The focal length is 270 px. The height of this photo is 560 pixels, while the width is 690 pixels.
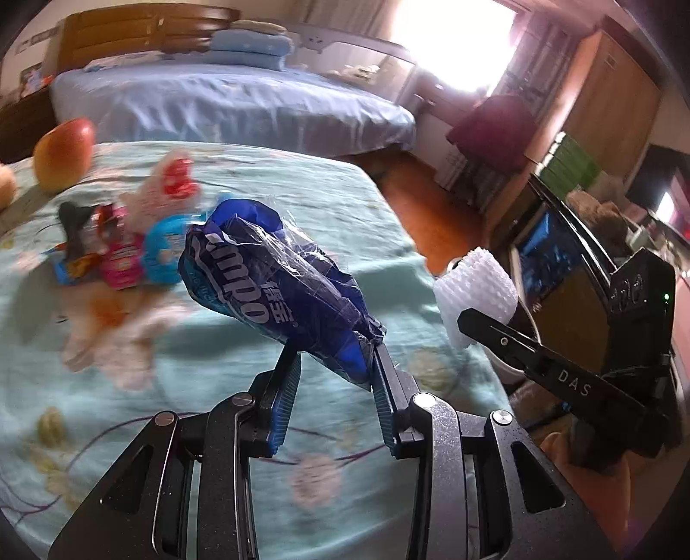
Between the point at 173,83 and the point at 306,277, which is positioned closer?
the point at 306,277

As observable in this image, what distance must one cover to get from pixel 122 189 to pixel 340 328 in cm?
27.7

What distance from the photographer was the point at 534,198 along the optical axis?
918 millimetres

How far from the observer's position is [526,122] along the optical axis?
4.271ft

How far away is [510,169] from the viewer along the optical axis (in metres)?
1.533

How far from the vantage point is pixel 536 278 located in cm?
69.6

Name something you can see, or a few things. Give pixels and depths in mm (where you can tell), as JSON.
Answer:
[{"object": "foam net", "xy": [475, 293]}, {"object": "green flowered bedspread", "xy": [130, 366], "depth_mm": 118}, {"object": "crumpled blue plastic wrapper", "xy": [276, 280], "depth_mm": 92}]

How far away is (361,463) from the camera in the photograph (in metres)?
0.129

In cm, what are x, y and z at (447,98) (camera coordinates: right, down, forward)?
(108.3, -172.7, 186.3)

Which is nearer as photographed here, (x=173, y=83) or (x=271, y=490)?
(x=271, y=490)

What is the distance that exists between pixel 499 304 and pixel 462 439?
0.122 m

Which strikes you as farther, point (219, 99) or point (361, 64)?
point (361, 64)

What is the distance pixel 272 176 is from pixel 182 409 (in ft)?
0.905

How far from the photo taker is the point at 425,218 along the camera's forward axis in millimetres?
1563

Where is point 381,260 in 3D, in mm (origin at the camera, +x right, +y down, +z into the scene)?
(47, -21, 249)

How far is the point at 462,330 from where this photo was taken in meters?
0.159

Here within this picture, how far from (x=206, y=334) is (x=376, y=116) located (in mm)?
1212

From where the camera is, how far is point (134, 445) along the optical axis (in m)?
0.051
